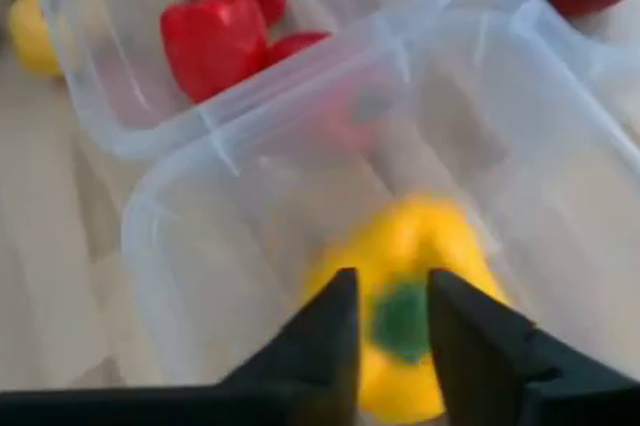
which way in the cam pic up or down so the jaws face the yellow pepper at [25, 16]
up
which way in the cam pic up or down so the jaws face the red pepper at [216, 37]
up
Is the gripper more to the left than the red pepper at [216, 37] is?
no
so is the yellow pepper at [25, 16] left of the tool tip or what
yes
